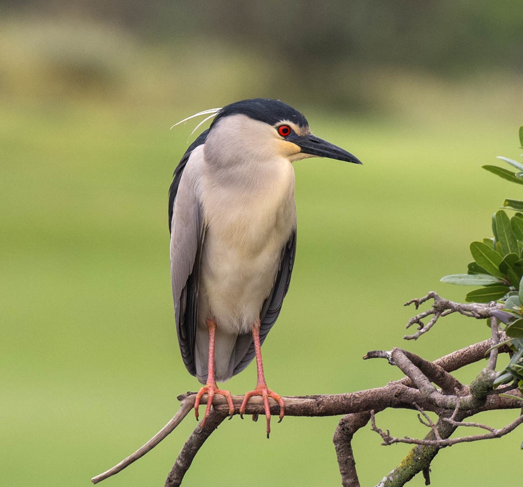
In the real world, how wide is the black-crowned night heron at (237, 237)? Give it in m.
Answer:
0.135 m
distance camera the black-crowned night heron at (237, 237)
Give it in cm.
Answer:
122.9 cm
